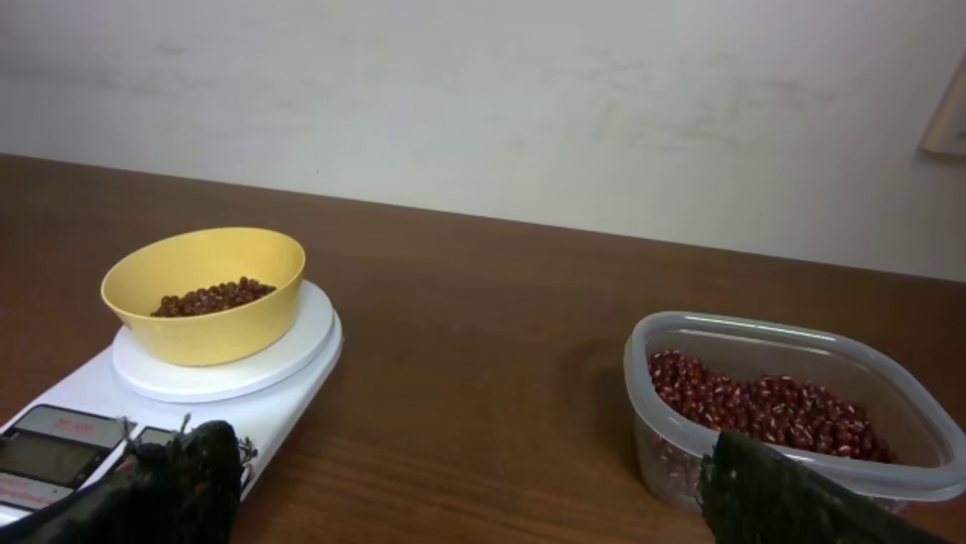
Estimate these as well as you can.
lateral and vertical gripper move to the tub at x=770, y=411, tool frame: 17.7 cm to the right, 13.0 cm down
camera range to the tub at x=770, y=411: 29.7 cm
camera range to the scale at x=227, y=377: 30.1 cm
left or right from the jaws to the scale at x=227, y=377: Left
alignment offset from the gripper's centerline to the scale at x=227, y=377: 15.6 cm to the left, 11.3 cm down
